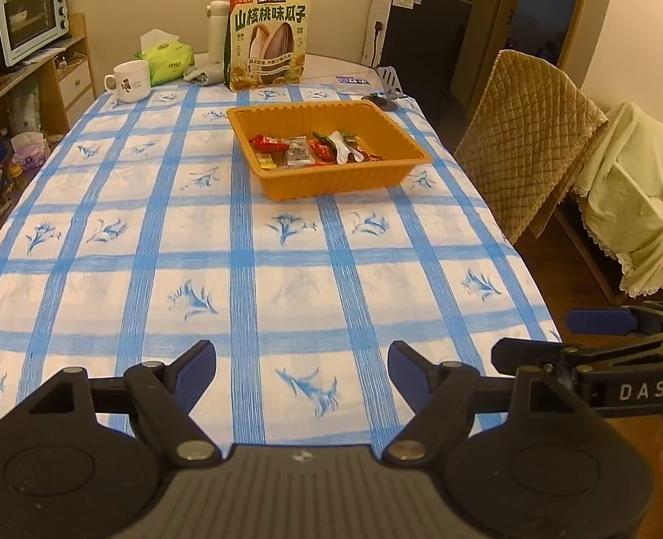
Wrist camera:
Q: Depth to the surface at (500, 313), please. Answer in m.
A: It's about 0.424 m away.
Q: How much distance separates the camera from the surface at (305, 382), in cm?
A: I'd say 33.1 cm.
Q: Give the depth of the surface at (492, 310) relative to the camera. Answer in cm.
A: Estimated at 42.6 cm.
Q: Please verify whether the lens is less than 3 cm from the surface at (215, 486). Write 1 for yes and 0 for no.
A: 0
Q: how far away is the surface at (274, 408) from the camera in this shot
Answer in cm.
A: The camera is 30.9 cm from the surface at (274, 408).
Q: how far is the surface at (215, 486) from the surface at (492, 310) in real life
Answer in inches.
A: Estimated: 17.2 in.
